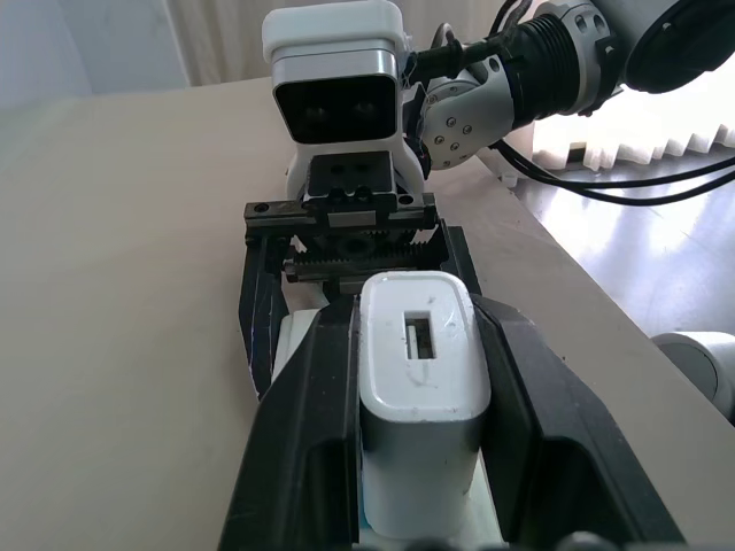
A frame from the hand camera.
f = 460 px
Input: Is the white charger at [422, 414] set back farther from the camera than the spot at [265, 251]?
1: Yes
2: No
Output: 2
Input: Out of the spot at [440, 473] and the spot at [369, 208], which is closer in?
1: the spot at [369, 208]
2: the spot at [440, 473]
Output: 2
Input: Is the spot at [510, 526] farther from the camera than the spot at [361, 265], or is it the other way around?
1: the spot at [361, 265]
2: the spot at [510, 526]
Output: 1
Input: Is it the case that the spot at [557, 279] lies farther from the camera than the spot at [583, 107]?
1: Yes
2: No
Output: 2
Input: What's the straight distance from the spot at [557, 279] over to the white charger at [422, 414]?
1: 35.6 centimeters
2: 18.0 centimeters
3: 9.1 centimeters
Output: 2
